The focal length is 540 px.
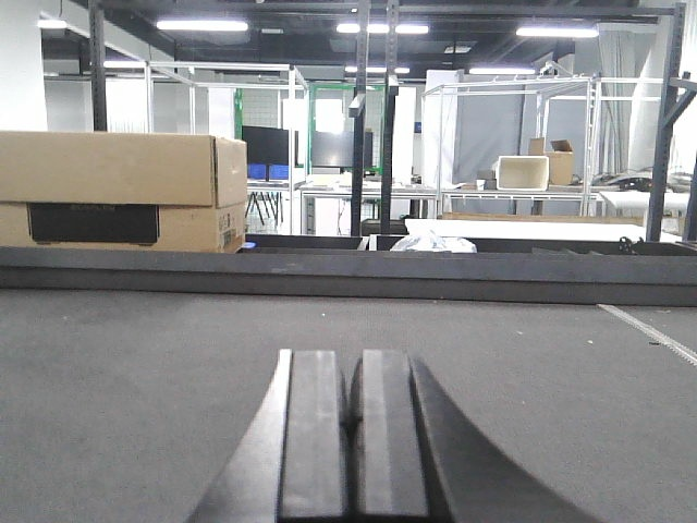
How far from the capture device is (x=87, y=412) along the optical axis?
0.547 m

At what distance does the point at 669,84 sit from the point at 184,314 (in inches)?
62.04

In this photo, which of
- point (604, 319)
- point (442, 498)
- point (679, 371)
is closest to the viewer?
point (442, 498)

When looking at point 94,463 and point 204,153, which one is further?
point 204,153

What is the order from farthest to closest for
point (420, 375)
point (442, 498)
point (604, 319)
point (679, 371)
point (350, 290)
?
point (350, 290), point (604, 319), point (679, 371), point (420, 375), point (442, 498)

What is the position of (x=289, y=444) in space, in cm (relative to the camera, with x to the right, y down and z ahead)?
(-0.9, 3.3, 8.8)

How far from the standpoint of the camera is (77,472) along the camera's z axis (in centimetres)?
44.6

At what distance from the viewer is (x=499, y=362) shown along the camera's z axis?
2.179ft

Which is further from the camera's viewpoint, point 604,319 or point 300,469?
point 604,319

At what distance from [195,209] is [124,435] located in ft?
1.872

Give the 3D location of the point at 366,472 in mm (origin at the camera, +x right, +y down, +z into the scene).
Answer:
(3, 34, 81)

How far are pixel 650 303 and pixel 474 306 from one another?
0.356 m

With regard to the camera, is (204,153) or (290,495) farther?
(204,153)

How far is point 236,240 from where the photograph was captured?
1179 millimetres

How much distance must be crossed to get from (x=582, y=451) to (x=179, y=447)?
35.5 centimetres

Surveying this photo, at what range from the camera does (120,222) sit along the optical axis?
102.7 centimetres

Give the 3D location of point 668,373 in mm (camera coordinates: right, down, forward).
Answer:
(380, 155, 641)

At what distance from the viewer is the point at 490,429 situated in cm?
51.0

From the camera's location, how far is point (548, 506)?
71 mm

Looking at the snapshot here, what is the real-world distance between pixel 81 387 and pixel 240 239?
2.037 ft

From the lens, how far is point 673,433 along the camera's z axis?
19.83 inches

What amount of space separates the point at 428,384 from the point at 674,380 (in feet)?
2.107

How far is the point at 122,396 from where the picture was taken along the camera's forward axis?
582mm
